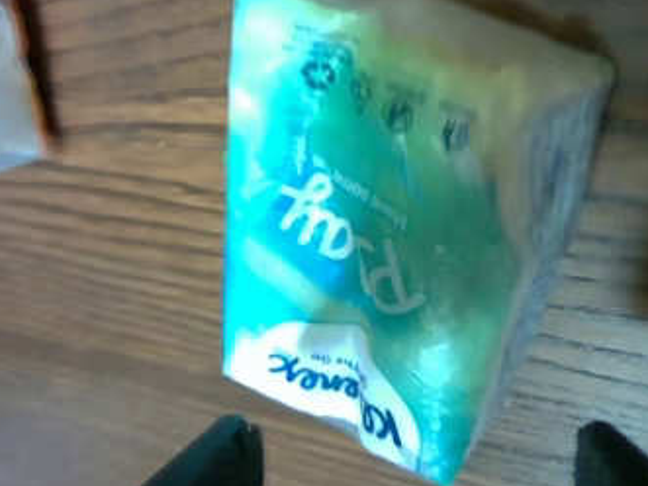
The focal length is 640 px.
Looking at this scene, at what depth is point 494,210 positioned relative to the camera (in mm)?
73

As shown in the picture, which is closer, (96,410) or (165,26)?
(165,26)

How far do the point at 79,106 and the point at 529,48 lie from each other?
0.367 ft

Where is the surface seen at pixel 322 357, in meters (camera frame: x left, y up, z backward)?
(0.000, -0.016, -0.093)

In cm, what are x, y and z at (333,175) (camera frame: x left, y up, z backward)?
(-0.2, 0.9, -8.1)

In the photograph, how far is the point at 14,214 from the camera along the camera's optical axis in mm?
190

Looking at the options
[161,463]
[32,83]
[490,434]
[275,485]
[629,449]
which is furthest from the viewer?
[161,463]

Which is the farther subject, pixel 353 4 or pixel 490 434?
pixel 490 434

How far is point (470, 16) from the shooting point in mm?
90

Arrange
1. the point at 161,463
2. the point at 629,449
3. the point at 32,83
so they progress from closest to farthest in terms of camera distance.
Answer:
the point at 629,449
the point at 32,83
the point at 161,463

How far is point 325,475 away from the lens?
6.48 inches

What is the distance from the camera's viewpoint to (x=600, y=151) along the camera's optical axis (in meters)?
0.095

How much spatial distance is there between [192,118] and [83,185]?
44mm

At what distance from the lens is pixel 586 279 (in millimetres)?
105

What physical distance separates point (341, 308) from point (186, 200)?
7.3cm

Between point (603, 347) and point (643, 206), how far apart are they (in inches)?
1.12

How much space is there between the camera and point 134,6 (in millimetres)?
135

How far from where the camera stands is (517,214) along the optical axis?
7.5 cm

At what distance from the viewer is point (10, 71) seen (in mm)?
149

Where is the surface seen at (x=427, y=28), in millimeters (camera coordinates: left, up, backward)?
(-13, 27, -78)

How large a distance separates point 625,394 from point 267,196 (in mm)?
74

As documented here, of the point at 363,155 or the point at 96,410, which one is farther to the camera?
the point at 96,410

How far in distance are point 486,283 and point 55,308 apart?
15.5 cm
